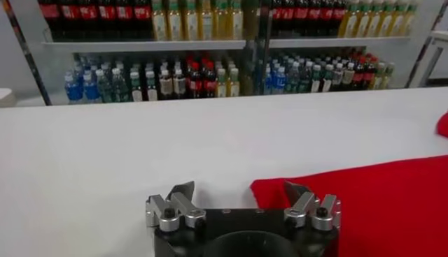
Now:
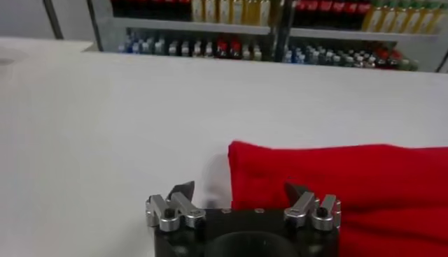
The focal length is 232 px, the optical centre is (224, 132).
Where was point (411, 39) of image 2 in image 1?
[387, 42]
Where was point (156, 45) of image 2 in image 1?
[113, 71]
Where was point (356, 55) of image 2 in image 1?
[335, 62]
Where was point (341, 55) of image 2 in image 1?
[321, 63]
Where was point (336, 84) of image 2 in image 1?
[385, 120]
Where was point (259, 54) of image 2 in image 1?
[235, 71]
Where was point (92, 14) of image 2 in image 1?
[21, 40]
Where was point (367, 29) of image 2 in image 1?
[344, 35]
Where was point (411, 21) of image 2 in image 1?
[384, 25]
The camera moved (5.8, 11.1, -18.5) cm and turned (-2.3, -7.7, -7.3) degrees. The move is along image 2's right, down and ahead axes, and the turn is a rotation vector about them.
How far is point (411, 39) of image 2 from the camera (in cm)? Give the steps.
Same point in image 1: (387, 42)
Lens distortion: small
With the camera's turn undone = (387, 42) rotated by (2.3, 7.7, 7.3) degrees = (455, 46)
Shift in x = 455 − 411 = 44 px
Pixels from centre = 455 − 224 = 231 px
Depth = (focal length × move right − pixels from centre × move ahead) / shift = (232 × 5.8 − 231 × (-18.5)) / 44 = (1345.6 − (-4273.5)) / 44 = 5619.1 / 44 = 127.7 cm
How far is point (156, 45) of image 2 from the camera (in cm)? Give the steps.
Same point in image 1: (113, 71)
Lens distortion: small
With the camera's turn undone = (113, 71) rotated by (2.3, 7.7, 7.3) degrees = (157, 53)
Shift in y = 53 − 45 = 8 px, too small to triangulate
Estimated depth ≈ 131.4 cm
